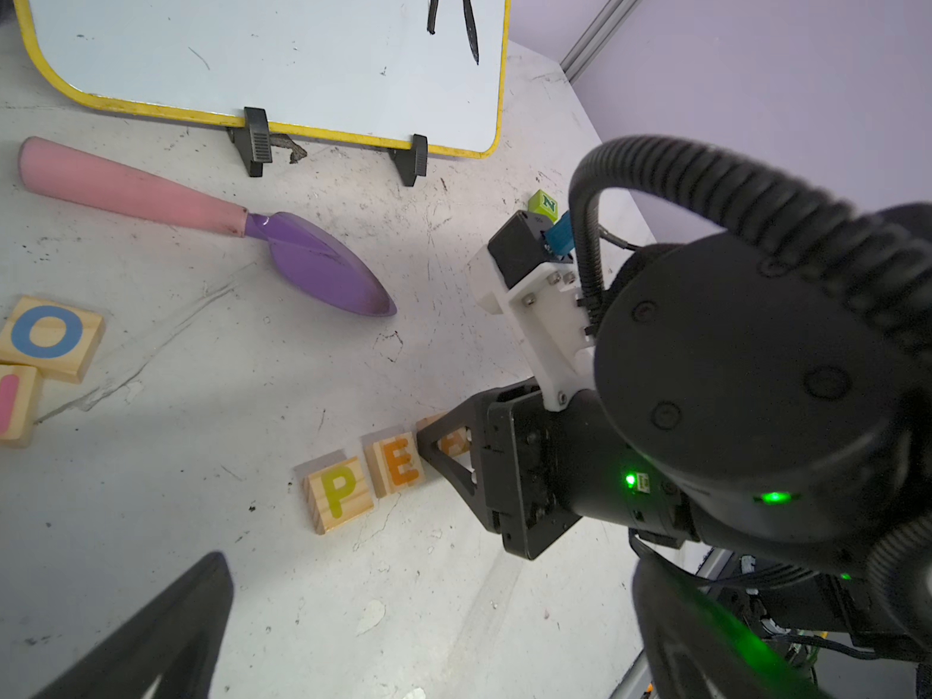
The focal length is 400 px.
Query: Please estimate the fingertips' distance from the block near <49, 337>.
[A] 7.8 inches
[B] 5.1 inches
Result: A
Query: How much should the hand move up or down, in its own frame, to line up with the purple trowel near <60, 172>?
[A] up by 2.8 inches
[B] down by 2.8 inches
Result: A
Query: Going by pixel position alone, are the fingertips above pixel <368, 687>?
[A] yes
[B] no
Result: A
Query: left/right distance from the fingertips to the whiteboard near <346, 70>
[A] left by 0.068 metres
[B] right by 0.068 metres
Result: A
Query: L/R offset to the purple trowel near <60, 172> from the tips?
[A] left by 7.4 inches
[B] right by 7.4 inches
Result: A
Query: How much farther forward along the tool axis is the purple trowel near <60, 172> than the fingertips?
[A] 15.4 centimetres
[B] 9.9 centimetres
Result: A
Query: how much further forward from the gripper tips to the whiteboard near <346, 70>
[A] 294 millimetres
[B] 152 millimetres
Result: A
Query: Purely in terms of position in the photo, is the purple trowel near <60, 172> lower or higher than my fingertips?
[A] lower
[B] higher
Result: B
